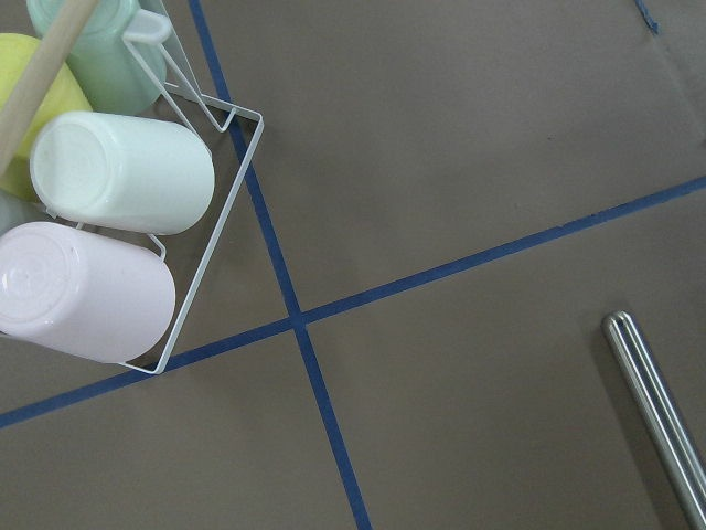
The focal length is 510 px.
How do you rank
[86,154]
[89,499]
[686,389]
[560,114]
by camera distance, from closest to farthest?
[86,154] → [89,499] → [686,389] → [560,114]

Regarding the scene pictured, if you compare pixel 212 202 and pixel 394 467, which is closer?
pixel 394 467

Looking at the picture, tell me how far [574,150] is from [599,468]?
0.264 m

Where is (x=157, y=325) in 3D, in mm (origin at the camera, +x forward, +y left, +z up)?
(306, 117, -34)

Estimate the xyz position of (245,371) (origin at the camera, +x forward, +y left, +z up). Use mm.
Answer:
(398, 84, -80)

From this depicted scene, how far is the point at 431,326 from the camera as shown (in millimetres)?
411

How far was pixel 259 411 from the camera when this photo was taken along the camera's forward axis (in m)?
0.392

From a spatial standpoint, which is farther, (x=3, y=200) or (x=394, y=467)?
(x=394, y=467)

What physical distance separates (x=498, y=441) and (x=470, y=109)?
11.05 inches

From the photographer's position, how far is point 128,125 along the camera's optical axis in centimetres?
27.9

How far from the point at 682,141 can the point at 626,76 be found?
7.8cm

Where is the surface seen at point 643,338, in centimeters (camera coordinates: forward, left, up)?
(40.3, -22.8, -5.5)

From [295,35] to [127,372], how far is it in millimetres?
324

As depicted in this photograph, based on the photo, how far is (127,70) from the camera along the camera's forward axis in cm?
32.2

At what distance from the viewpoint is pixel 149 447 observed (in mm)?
383

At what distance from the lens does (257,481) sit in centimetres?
38.0

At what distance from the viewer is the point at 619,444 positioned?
39.6cm

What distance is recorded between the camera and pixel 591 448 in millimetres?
394

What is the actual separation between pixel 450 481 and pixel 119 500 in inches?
9.61

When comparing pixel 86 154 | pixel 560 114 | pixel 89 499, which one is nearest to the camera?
pixel 86 154

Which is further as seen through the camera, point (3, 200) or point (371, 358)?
point (371, 358)

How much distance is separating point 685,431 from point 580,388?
0.260 ft

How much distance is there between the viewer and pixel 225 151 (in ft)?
1.437
